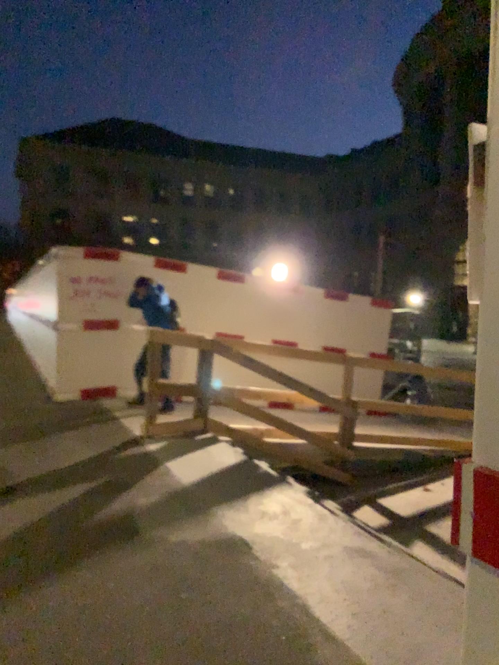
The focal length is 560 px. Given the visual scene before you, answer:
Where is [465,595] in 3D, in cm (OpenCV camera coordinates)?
(35, 44, 91)

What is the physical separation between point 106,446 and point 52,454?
18.4 inches

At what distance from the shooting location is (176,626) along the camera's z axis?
2334mm

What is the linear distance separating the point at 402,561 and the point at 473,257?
2409 millimetres

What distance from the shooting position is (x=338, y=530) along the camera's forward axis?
3.28 metres

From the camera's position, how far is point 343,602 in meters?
2.51

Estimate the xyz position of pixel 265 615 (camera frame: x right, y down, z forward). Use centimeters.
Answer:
(7, 125, 240)

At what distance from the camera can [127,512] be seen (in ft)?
11.7

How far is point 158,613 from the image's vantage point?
243 centimetres

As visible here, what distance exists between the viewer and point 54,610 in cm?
247

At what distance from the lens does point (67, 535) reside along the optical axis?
10.6 ft

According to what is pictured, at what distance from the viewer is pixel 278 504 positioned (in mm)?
3650

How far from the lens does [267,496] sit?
3795 millimetres

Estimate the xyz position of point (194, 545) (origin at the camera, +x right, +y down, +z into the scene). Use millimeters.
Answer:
(-295, 1215, 3082)
